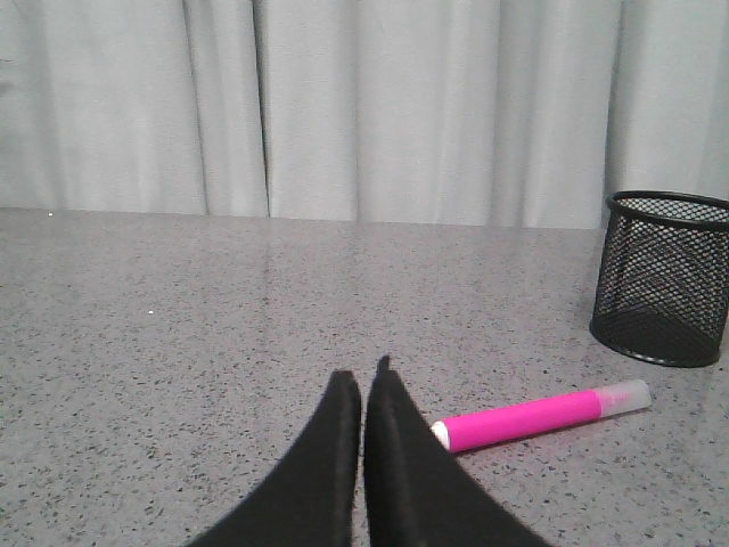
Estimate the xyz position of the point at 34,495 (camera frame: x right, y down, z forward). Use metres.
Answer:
(-0.138, 0.102, 0.236)

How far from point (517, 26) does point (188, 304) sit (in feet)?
1.491

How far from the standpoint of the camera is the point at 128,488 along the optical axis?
0.792ft

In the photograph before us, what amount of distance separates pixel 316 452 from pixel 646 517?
8.50 inches

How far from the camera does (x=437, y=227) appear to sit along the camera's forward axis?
0.651m

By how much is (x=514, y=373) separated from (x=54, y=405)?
258mm

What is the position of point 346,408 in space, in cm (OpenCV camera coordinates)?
(-0.3, 2.6, 9.4)

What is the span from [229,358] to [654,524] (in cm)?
23.8

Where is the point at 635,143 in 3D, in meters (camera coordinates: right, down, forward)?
(0.307, -0.123, 0.645)

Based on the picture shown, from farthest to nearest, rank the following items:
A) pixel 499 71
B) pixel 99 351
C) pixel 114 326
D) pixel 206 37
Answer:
1. pixel 499 71
2. pixel 206 37
3. pixel 114 326
4. pixel 99 351

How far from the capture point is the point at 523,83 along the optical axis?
0.629m

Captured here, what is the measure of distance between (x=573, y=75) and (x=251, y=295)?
41.7cm

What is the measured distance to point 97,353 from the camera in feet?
1.143

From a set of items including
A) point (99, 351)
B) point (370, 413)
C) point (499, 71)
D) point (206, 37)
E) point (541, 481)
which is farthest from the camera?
point (499, 71)

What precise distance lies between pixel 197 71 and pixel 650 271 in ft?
1.558

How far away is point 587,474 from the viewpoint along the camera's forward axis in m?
0.261

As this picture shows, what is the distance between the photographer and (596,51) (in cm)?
60.6

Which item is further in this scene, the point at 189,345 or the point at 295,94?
the point at 295,94

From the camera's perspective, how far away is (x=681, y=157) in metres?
0.639

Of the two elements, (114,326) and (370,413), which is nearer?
(370,413)

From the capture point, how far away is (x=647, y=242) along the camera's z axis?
1.124 feet

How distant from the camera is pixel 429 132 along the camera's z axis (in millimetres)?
626
